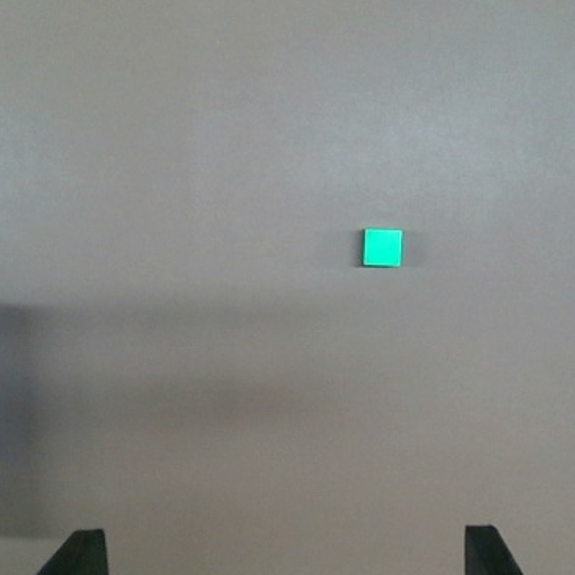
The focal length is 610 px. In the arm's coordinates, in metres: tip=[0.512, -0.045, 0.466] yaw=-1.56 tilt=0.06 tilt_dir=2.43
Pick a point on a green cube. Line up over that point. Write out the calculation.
Green cube: at (381, 243)
Going straight down, the gripper lands at: (330, 302)
Error right in the picture: about 0.051 m
Error up in the picture: about 0.061 m
Picture right, in the arm's axes = (cos(yaw), sin(yaw)) = (cos(-1.56), sin(-1.56)) = (0.011, -1.000)
Picture up, in the arm's axes = (-sin(yaw), cos(yaw)) = (1.000, 0.011)
Move = error right * picture right + error up * picture up = 0.051 * (0.011, -1.000) + 0.061 * (1.000, 0.011) = (0.062, -0.050) m
Goal = tip + move = (0.512, -0.045) + (0.062, -0.050) = (0.574, -0.095) m
Distance to move = sqrt(0.062^2 + (-0.050)^2) = 0.080 m
Lined up already (within 0.02 m)? 0.080 >= 0.02, so no
